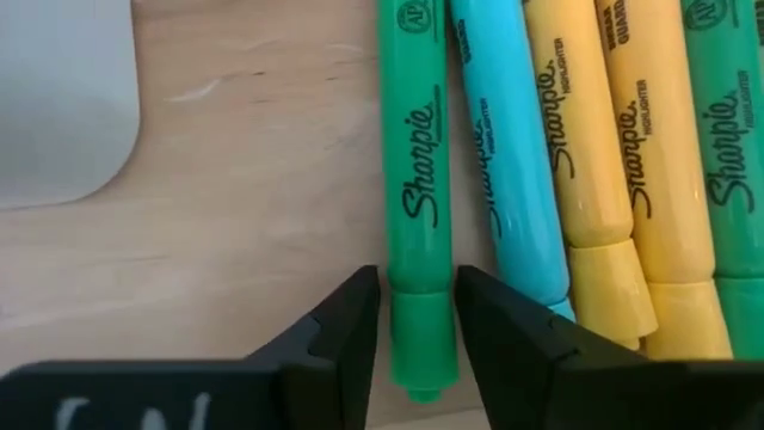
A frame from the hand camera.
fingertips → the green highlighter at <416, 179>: 33 mm
